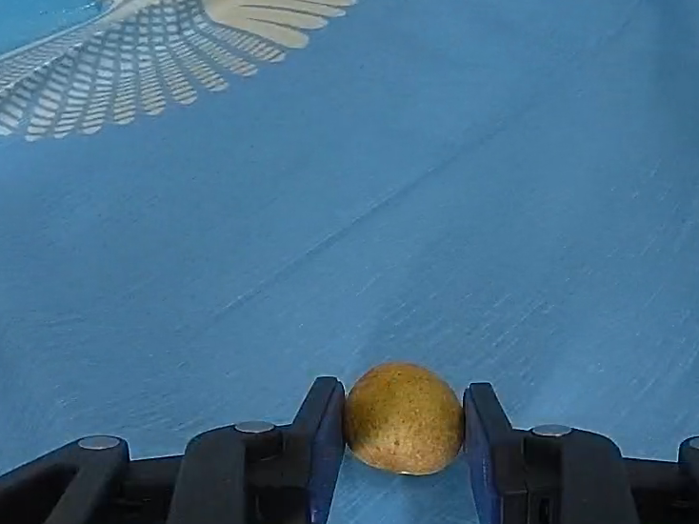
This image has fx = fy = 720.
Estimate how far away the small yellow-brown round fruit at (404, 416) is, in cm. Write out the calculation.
Real span ≈ 2.2 cm
Edges: (404, 362), (404, 475)
Apparent span = 475 − 362 = 113 px
Depth = focal length × real span ÷ apparent span = 720 × 2.2 ÷ 113 = 14.0 cm
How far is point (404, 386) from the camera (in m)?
0.130
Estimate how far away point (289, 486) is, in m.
0.093
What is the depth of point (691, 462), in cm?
8.5
